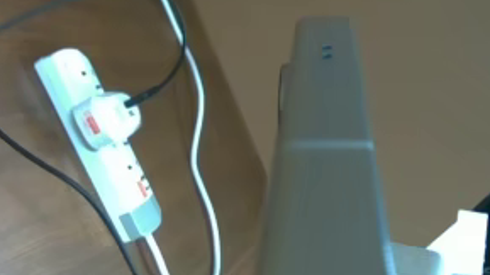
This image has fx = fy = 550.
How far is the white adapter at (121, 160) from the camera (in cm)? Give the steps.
Physical span ≈ 20.0 cm
Opposite edges: (68, 49), (154, 230)
Apparent span = √((154 - 68)² + (230 - 49)²) = 200 px
Distance = focal length × physical span / apparent span = 550 × 20.0 / 200 = 55.0 cm
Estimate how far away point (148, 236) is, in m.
0.586
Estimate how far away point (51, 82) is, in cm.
52.8
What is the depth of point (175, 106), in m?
0.752
